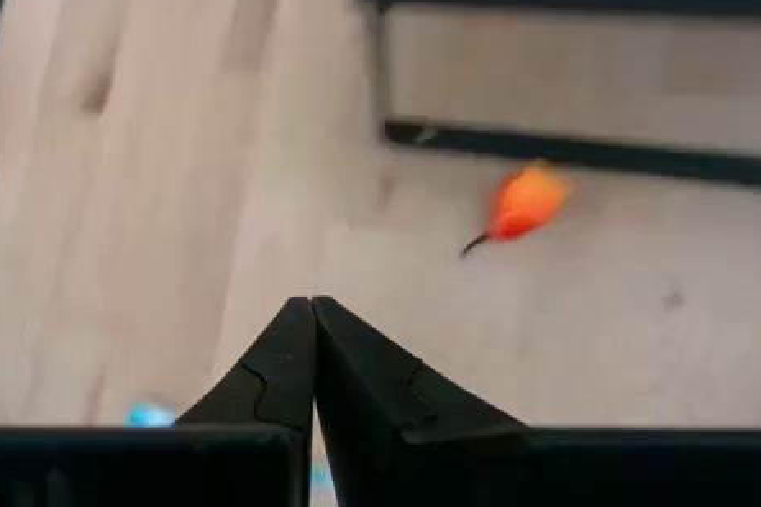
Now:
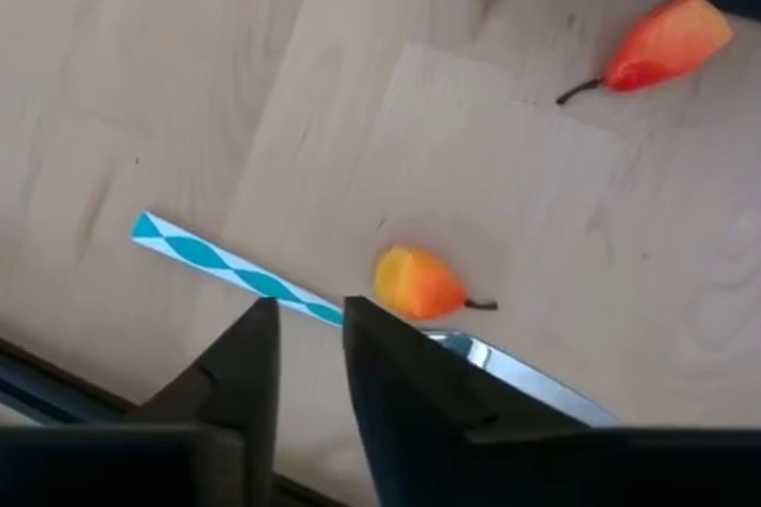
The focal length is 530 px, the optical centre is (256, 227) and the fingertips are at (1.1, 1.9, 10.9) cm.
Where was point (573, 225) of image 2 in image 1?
[503, 348]
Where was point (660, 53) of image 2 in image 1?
[521, 210]
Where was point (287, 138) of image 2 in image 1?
[250, 315]
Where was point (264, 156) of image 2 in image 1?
[233, 334]
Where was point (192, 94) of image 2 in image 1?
[167, 290]
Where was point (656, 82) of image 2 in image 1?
[530, 230]
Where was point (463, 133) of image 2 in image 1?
[391, 290]
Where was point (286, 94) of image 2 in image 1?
[242, 278]
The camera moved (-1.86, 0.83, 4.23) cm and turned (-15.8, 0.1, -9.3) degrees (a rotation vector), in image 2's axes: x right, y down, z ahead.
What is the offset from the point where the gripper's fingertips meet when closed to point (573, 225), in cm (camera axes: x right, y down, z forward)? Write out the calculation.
In image 1: (503, 348)
Lens distortion: small
Corrected for the turn = (503, 348) rotated by (15.8, -0.1, 9.3) degrees = (483, 237)
Parallax in x = 483 - 573 = -90 px
Pixels from centre = 483 - 256 = 227 px
Depth = (focal length × move right - pixels from centre × move ahead) / parallax = (530 × (-1.86) - 227 × 4.23) / (-90) = (-985.8 - 960.21) / (-90) = -1946.01 / (-90) = 21.6 cm
Right of the camera = (x - centre x) × depth / focal length = (573 - 256) × 21.6 / 530 = 12.9 cm
Down from the camera = (y - centre y) × depth / focal length = (225 - 227) × 21.6 / 530 = -0.1 cm
Offset = (right, down, depth) - fingertips = (12.9, -0.1, 21.6) - (1.1, 1.9, 10.9) = (11.8, -2.0, 10.7) cm
Between the fingers? no
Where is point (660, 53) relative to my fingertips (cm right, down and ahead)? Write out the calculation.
In image 1: (521, 210)
Lens distortion: small
Corrected for the turn = (521, 210) rotated by (15.8, -0.1, 9.3) degrees = (541, 105)
Parallax in x = 541 - 660 = -119 px
Pixels from centre = 541 - 256 = 285 px
Depth = (focal length × move right - pixels from centre × move ahead) / parallax = (530 × (-1.86) - 285 × 4.23) / (-119) = (-985.8 - 1205.55) / (-119) = -2191.35 / (-119) = 18.4 cm
Right of the camera ≈ 14.2 cm
Down from the camera ≈ -6.2 cm
Offset = (right, down, depth) - fingertips = (14.2, -6.2, 18.4) - (1.1, 1.9, 10.9) = (13.1, -8.1, 7.5) cm
Between the fingers? no
